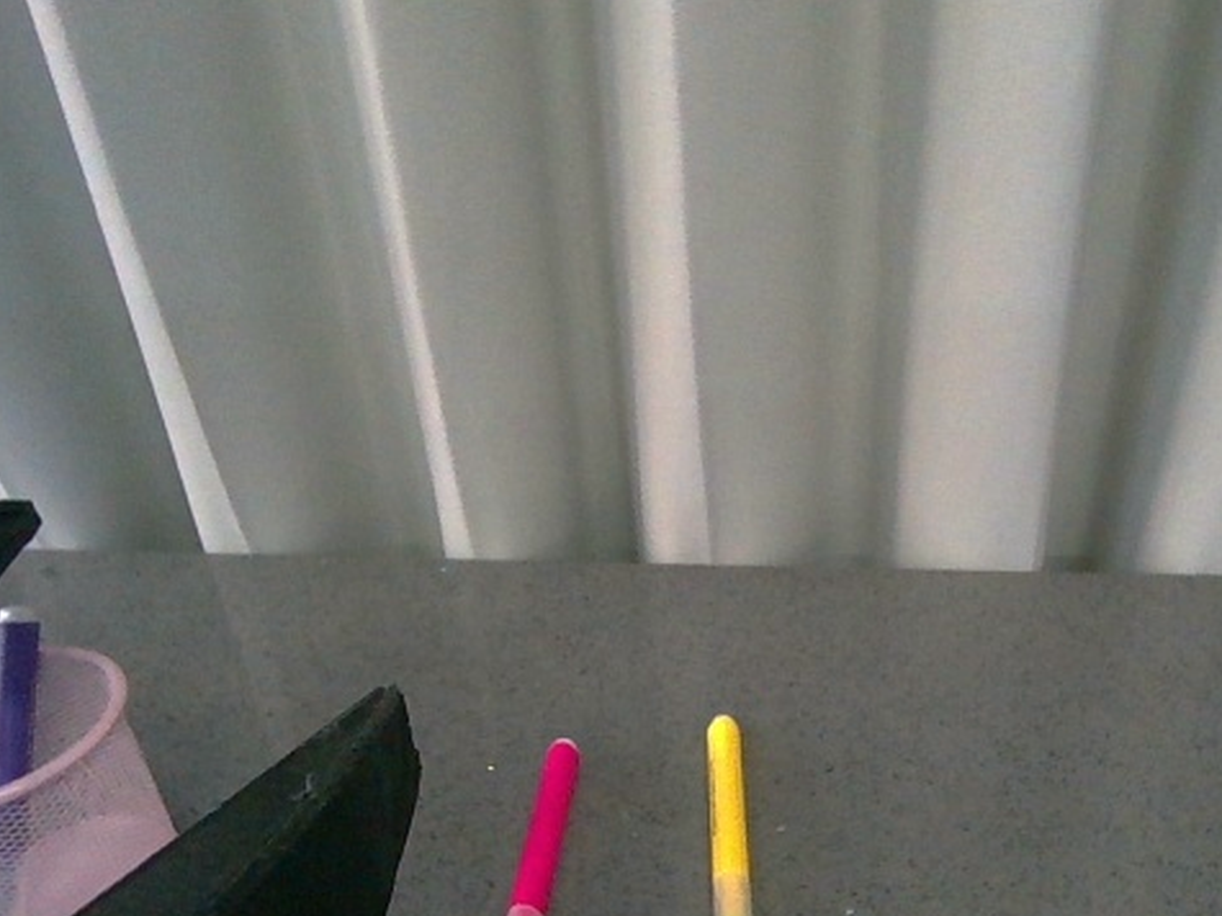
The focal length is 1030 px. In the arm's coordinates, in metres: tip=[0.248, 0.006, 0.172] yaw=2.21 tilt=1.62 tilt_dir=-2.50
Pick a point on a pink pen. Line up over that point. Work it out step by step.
Pink pen: at (536, 878)
Going straight down, the gripper lands: below the picture
Error right in the picture ≈ -0.099 m
Error up in the picture ≈ 0.228 m
Picture right, in the arm's axes = (cos(yaw), sin(yaw)) = (cos(2.21), sin(2.21)) = (-0.597, 0.803)
Picture up, in the arm's axes = (-sin(yaw), cos(yaw)) = (-0.803, -0.597)
Move = error right × picture right + error up × picture up = -0.099 × (-0.597, 0.803) + 0.228 × (-0.803, -0.597) = (-0.124, -0.216) m
Goal = tip + move = (0.248, 0.006) + (-0.124, -0.216) = (0.124, -0.210) m
Length of the move = √((-0.124)² + (-0.216)²) = 0.249 m
Lined up before moving (within 0.02 m)? 0.249 ≥ 0.02, so no
